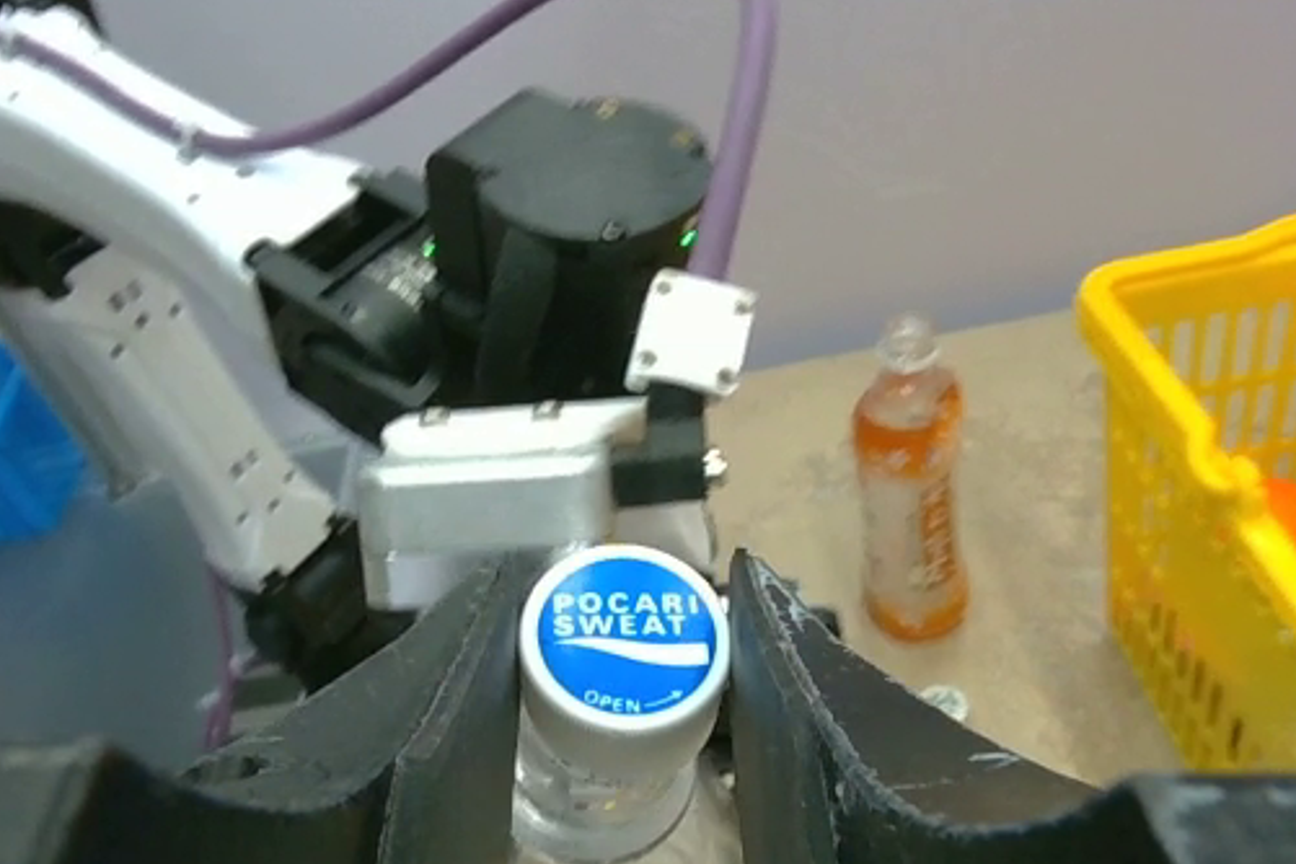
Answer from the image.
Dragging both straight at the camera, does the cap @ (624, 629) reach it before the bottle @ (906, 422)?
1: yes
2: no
1
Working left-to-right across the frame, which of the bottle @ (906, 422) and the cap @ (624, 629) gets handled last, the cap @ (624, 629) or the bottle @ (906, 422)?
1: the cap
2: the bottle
2
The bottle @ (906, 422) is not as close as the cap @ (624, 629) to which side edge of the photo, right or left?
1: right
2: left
2
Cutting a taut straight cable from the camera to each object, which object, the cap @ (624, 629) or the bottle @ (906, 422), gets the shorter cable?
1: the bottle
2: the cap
2
